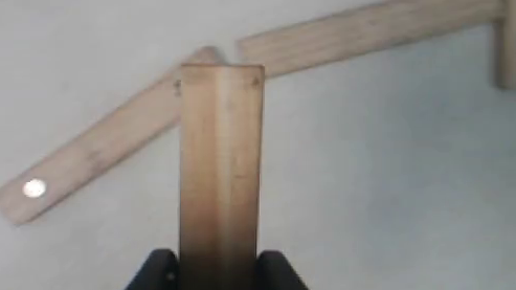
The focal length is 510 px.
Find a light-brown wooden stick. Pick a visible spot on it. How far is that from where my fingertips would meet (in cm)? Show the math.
Where the fingertips would meet: pixel (219, 287), depth ≈ 12.0 cm
Light-brown wooden stick: pixel (222, 95), depth ≈ 10.1 cm
Ahead = object depth - fingertip depth = 10.1 - 12.0 = -1.9 cm
Right of the fingertips ≈ 0.0 cm
Down from the fingertips ≈ -4.3 cm
Distance = sqrt(ahead^2 + right^2 + down^2) = sqrt((-1.9)^2 + 0.0^2 + (-4.3)^2) = 4.7 cm
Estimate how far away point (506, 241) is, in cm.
23.0
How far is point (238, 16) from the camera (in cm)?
21.2
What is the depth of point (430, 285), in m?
0.230
